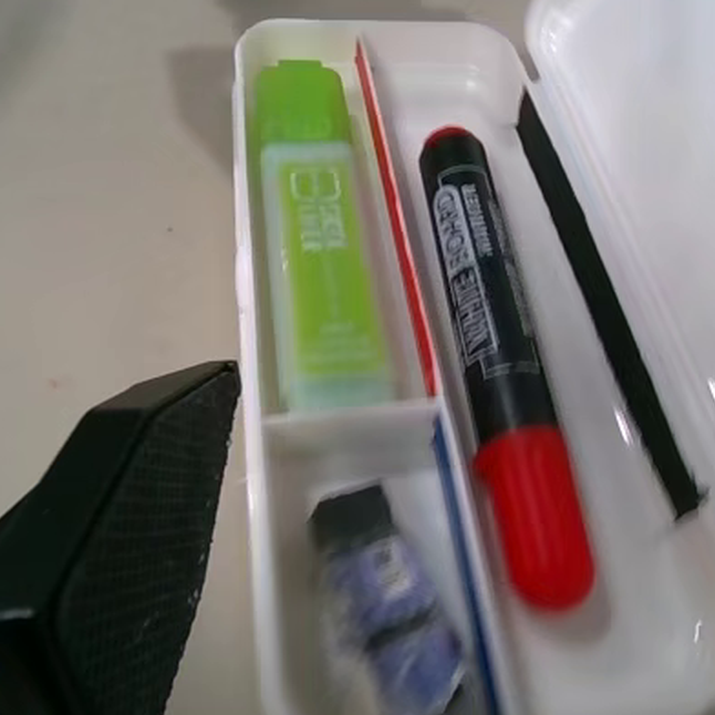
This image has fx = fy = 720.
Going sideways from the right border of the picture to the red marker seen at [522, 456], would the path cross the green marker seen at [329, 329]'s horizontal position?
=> no
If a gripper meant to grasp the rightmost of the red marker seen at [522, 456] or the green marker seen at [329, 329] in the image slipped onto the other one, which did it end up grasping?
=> the green marker
